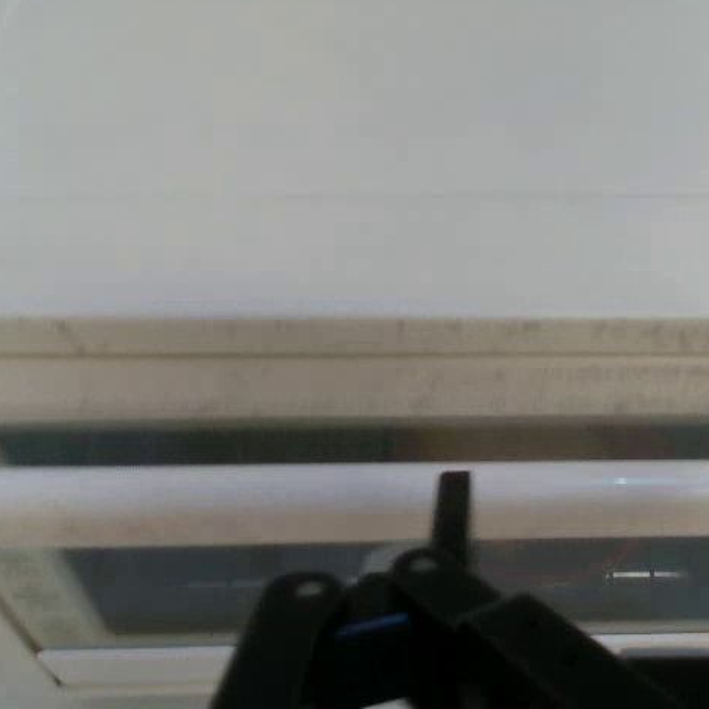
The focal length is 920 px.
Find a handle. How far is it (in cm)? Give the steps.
Pixel: (222, 501)
Edge pixels: (412, 464), (413, 537)
Apparent size = sqrt((413 - 412)**2 + (537 - 464)**2) = 73 px
Real size ~ 2.1 cm
Depth = focal length * real size / apparent size = 920 * 2.1 / 73 = 26.5 cm
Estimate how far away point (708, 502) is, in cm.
26.6
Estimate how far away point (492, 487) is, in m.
0.262
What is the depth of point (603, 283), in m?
0.289
